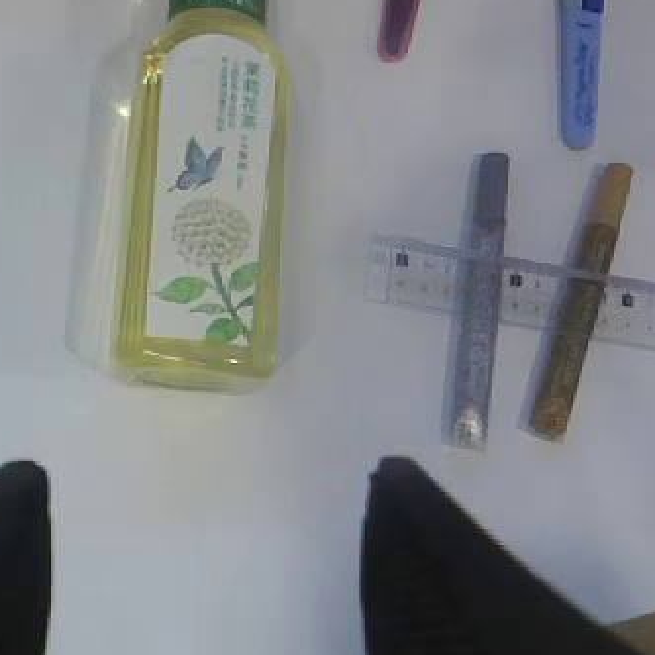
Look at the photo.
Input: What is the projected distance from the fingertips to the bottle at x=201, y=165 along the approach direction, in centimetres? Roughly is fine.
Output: That'd be 24 cm.
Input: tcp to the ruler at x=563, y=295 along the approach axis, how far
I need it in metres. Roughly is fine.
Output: Something like 0.28 m.
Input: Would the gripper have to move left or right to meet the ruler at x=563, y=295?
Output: Confirmed: right.
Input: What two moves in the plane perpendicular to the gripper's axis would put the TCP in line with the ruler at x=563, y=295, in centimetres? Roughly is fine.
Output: The gripper should go 16 cm right and 8 cm down.
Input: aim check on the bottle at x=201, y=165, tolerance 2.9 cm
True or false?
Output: True.
